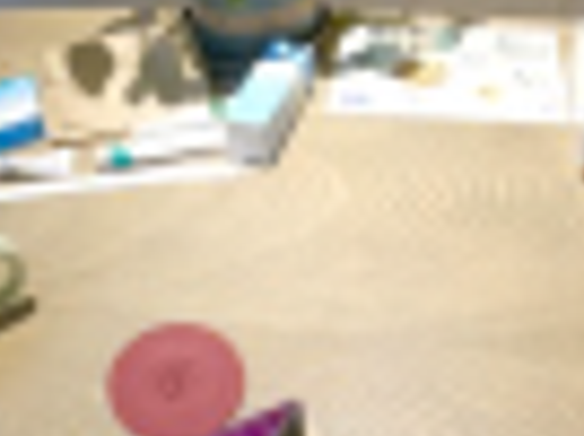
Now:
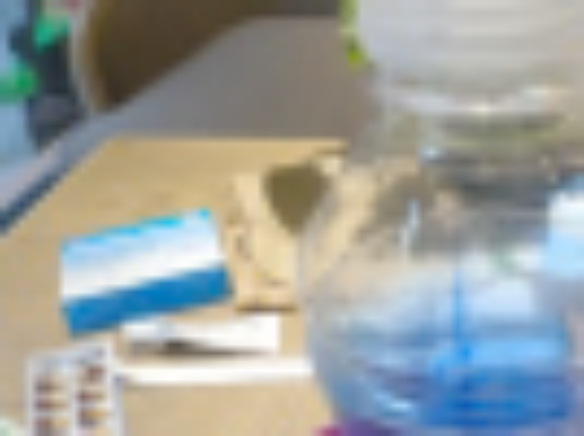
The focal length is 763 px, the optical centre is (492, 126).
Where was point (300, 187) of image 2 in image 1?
[92, 58]
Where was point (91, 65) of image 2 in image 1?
out of view
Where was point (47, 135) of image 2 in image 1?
out of view
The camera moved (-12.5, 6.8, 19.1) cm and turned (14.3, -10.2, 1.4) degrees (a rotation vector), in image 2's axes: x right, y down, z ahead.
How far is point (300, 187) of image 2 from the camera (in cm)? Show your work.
In image 1: (92, 58)
Lens distortion: too large to triangulate
Estimated depth ≈ 46.9 cm
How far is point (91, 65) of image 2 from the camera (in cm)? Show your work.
In image 1: out of view, so can't triangulate
Estimated depth ≈ 116.3 cm
